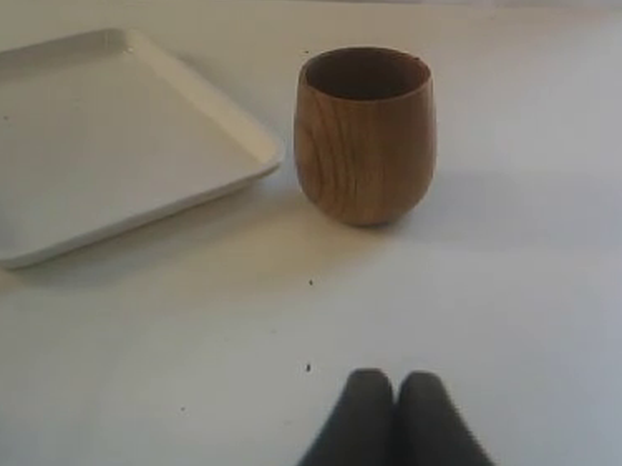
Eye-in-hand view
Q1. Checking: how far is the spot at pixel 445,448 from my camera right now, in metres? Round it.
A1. 0.09 m

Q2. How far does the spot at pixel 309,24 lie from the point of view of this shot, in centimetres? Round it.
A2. 68 cm

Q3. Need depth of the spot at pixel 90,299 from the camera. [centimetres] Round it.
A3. 40 cm

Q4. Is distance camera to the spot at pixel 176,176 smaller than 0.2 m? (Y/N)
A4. N

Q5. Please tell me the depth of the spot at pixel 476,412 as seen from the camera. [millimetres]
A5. 333 mm

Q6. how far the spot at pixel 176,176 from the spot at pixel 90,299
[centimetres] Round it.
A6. 11 cm

